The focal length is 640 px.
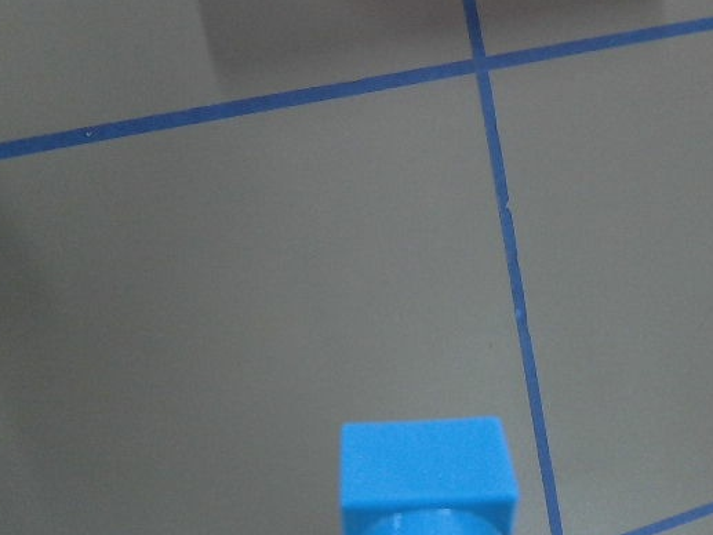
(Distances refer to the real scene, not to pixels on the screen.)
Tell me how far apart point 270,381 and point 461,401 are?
14.6 cm

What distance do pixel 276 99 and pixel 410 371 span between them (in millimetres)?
216

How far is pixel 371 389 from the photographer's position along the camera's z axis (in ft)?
1.545

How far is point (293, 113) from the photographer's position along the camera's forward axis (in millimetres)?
442

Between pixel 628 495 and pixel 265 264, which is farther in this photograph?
pixel 628 495

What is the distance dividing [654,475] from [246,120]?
1.422 ft

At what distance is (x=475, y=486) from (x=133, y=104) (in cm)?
37.2

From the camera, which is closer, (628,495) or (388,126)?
(388,126)

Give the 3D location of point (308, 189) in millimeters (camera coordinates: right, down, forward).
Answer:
(-33, -54, 449)

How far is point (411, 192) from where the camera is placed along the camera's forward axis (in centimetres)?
46.3

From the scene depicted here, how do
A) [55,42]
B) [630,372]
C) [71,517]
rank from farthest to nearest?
[630,372]
[71,517]
[55,42]

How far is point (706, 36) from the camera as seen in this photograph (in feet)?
1.637

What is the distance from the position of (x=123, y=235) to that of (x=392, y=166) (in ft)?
0.618

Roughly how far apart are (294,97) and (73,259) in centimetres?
18.1

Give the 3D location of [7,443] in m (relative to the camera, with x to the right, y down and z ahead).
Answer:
(-0.229, 0.116, 0.424)

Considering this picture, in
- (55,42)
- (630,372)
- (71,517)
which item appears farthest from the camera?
(630,372)

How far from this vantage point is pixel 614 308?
0.505m

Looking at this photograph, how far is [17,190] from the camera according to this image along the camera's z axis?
41.3cm

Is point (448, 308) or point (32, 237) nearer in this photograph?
point (32, 237)

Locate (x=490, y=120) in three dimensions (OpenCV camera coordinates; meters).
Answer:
(0.098, -0.108, 0.470)

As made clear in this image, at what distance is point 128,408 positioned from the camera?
1.437 feet

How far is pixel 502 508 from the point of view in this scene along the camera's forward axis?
0.122 meters

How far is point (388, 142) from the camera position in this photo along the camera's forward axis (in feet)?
1.498
